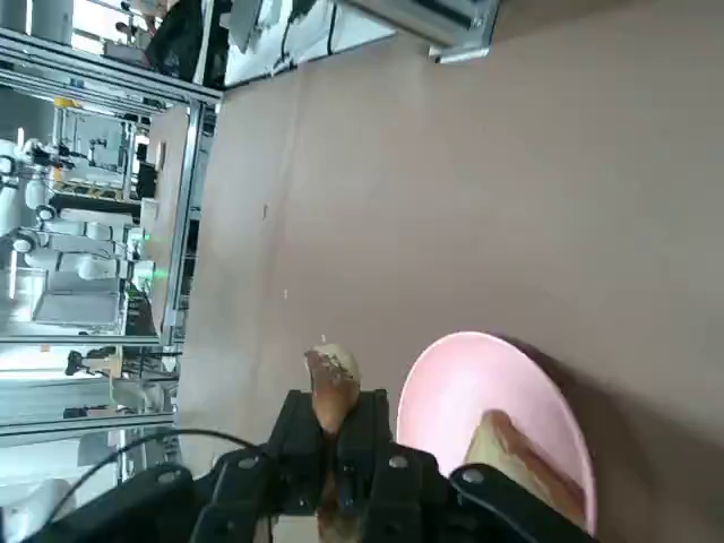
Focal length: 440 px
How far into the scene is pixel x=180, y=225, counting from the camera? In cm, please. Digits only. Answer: 215.3
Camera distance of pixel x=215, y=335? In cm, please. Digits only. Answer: 121.7
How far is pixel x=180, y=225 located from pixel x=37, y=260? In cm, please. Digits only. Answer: 106.3
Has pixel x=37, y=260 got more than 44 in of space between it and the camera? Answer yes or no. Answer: yes
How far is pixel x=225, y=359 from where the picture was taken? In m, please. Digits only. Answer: 1.100
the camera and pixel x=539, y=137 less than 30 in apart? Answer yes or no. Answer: yes
